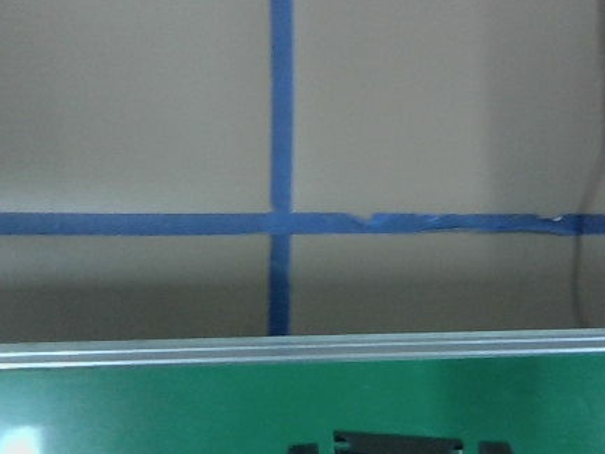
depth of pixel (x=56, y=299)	30.5 centimeters
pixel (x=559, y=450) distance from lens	24.5 centimeters
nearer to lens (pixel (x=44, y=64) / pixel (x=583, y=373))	pixel (x=583, y=373)
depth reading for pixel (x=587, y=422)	24.3 centimeters
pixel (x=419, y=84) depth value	29.5 centimeters
